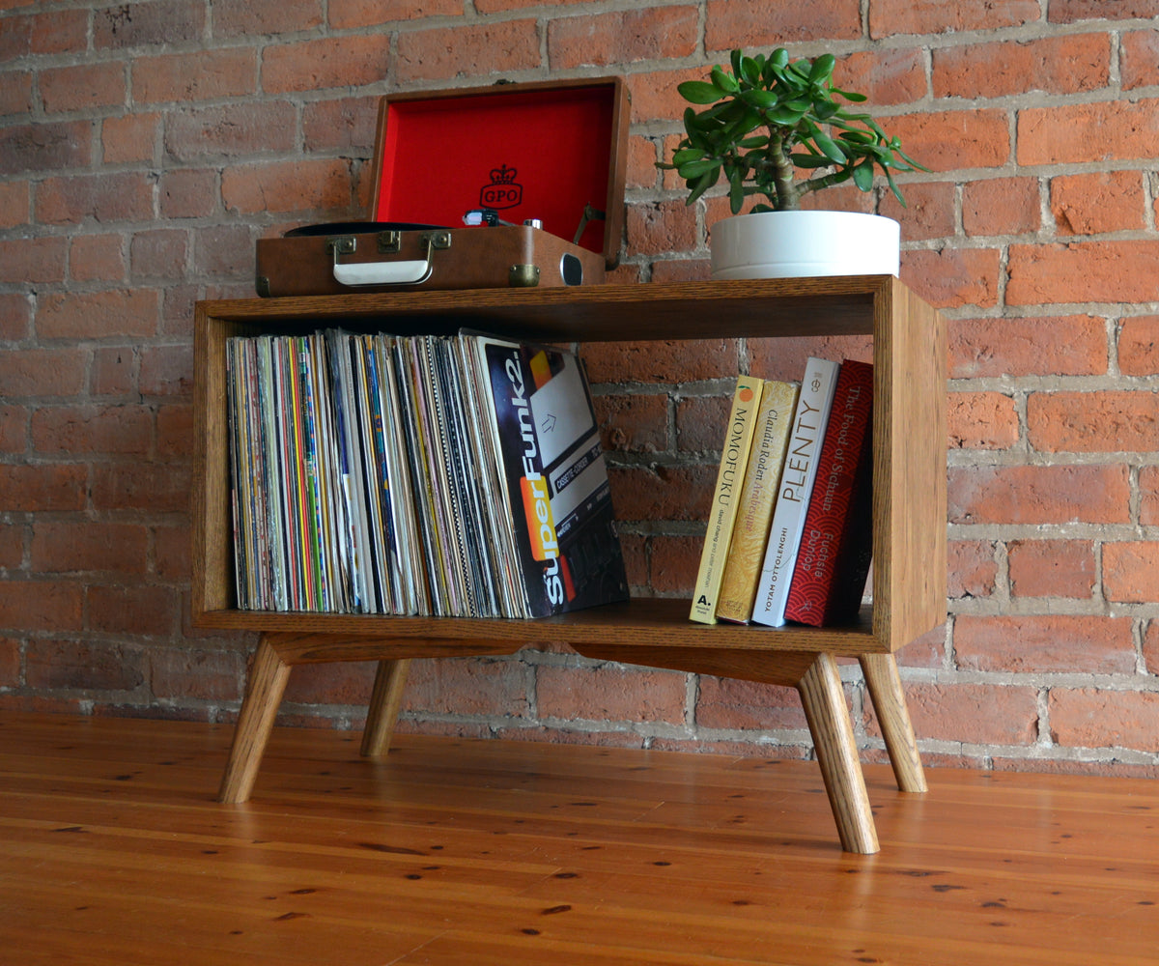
Q1. Looking from the camera, how much further away is the brown leather case at pixel <489, 175> than the mid century record cabinet at pixel <633, 618> (feet)? Leave out the unit.
A1. 1

Q2. What's the distance from my viewpoint to the hardcover book at pixel <794, 490> (feet)? Leave out the unit.
A2. 6

Q3. What's the distance to the red brick at pixel <1039, 495> from the camera position (feet)? Leave out the unit.
A3. 7

Q4. From the camera, how far is the white ceramic planter at pixel <805, 243> (feet)? Leave out the unit.
A4. 6

Q5. What's the distance to the spot at <234, 382> from the camera position (feet)? Leave out the unit.
A5. 6

Q6. Is the spot at <573, 112> further away from the camera than the spot at <849, 470>? Yes or no?
A6. Yes

